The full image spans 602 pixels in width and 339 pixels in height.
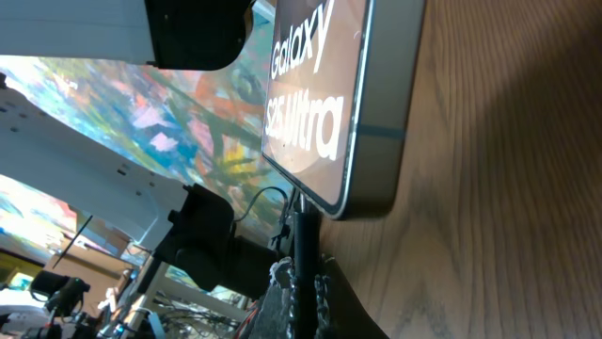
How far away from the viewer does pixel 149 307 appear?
1343 mm

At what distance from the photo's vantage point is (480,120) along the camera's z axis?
0.271 m

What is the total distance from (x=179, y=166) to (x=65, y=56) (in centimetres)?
124.9

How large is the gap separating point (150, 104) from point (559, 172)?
1.217 m

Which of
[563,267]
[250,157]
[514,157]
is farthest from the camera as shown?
[250,157]

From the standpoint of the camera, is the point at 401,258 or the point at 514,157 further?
the point at 401,258

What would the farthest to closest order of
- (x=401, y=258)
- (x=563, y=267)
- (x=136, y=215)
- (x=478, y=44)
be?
(x=478, y=44), (x=136, y=215), (x=401, y=258), (x=563, y=267)

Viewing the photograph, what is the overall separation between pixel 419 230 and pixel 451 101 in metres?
0.146

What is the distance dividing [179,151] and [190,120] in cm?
22.2

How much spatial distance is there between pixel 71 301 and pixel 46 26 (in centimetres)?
119.3

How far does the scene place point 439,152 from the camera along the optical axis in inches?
11.53

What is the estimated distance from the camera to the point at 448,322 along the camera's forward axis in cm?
20.1

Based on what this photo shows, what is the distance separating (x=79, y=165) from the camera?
27.5cm

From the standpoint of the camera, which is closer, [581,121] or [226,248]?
[581,121]

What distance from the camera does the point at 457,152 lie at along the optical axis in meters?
0.274

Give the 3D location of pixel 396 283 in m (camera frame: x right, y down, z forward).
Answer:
(0.082, 0.097, 0.254)

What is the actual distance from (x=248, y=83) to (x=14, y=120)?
739 millimetres

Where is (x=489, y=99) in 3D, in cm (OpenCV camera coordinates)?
(17.3, -6.2, 27.4)

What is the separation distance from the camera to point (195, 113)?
1118 mm

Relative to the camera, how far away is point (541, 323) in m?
0.160

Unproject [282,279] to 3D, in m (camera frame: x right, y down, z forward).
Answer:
(-0.004, 0.028, 0.078)

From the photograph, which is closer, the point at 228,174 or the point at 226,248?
the point at 226,248

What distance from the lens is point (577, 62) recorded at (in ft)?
0.723
